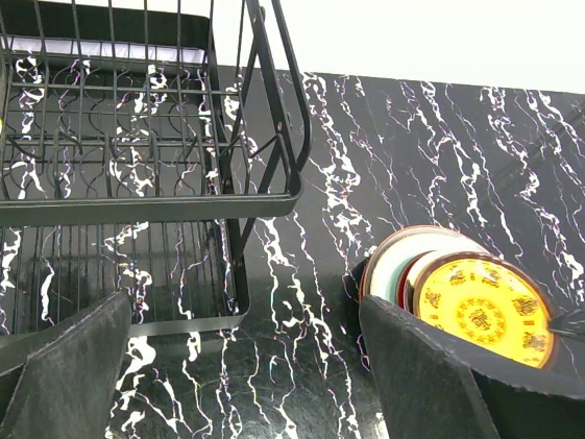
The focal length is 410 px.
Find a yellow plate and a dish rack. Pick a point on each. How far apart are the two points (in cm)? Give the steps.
Yellow plate: pixel (472, 296), depth ≈ 44.2 cm
Dish rack: pixel (127, 179), depth ≈ 48.3 cm
Gap in the image plane ≈ 41.2 cm
Depth gap = 48.3 − 44.2 = 4.1 cm
Straight-line distance = √(gap in the image plane² + depth gap²) = √(41.2² + 4.1²) = 41.4 cm
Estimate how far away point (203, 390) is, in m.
0.398
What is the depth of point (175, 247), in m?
0.459
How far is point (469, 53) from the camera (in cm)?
65.7
